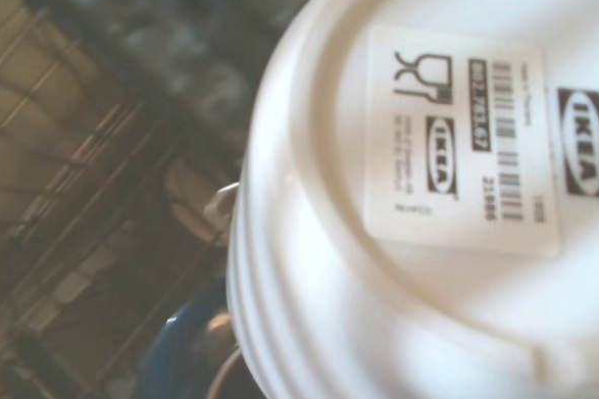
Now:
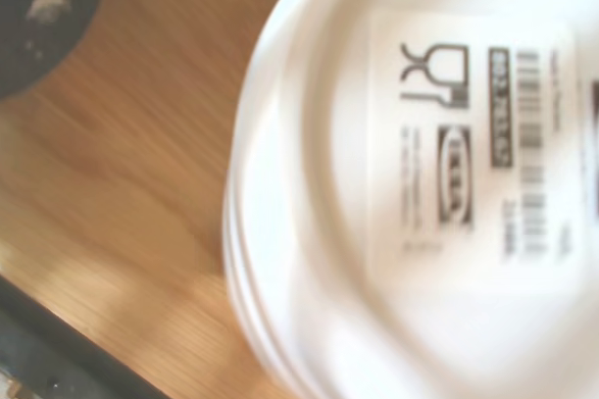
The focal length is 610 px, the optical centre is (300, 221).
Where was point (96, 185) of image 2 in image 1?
out of view
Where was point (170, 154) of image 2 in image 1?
out of view
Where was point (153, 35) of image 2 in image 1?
out of view
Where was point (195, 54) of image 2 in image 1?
out of view
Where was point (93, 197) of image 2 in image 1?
out of view
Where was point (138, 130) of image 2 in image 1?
out of view
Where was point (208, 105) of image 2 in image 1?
out of view
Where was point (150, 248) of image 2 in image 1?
out of view
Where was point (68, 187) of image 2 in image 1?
out of view
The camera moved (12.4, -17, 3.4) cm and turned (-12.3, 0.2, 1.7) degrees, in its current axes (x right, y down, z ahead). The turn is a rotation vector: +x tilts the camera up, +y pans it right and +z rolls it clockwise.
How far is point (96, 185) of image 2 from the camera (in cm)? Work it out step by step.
Match in image 1: out of view, so can't triangulate
Estimated depth ≈ 16.6 cm
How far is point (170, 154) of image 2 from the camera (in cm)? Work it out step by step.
Match in image 1: out of view, so can't triangulate
Estimated depth ≈ 16.7 cm
